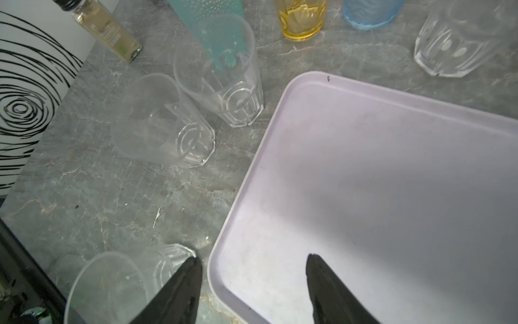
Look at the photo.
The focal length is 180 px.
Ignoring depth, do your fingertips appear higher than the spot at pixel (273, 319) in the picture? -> Yes.
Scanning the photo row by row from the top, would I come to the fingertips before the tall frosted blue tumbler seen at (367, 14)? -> No.
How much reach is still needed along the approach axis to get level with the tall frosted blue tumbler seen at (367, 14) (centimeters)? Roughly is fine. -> Approx. 21 cm.
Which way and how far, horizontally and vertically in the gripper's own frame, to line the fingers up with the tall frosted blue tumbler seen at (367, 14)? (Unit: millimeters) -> Right: 136 mm, up: 138 mm.
